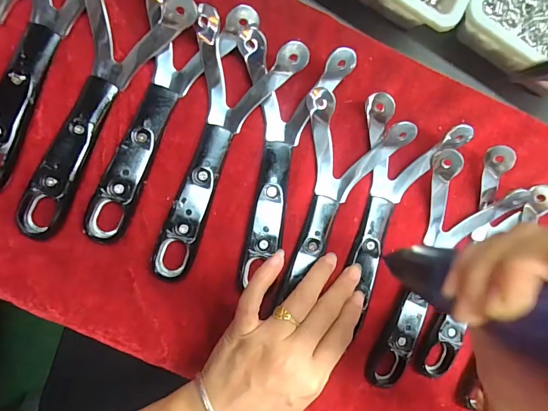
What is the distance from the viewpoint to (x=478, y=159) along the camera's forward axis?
1.055ft

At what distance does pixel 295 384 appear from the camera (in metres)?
0.238

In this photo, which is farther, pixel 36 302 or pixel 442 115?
pixel 442 115

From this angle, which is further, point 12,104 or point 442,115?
point 442,115

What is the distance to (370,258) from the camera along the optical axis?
12.02 inches

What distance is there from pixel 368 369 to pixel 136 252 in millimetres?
212

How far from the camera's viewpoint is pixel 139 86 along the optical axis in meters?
0.289

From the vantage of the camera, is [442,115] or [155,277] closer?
[155,277]

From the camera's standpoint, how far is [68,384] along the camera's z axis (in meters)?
0.613

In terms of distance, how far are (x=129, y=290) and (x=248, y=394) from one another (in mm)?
119

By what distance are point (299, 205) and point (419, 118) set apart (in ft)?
0.424

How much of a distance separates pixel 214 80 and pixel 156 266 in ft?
0.495

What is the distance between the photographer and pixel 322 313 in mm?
262

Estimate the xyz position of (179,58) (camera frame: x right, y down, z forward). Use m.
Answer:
(-0.073, -0.113, 0.290)

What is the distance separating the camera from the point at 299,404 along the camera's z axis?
0.239m

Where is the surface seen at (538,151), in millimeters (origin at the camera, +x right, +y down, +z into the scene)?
(245, -50, 335)

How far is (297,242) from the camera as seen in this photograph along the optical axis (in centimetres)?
30.1

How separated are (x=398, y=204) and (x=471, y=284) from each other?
0.155 metres

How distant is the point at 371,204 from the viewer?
31.5cm

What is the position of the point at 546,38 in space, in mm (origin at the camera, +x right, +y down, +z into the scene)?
(238, -146, 315)

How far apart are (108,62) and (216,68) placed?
0.267 feet
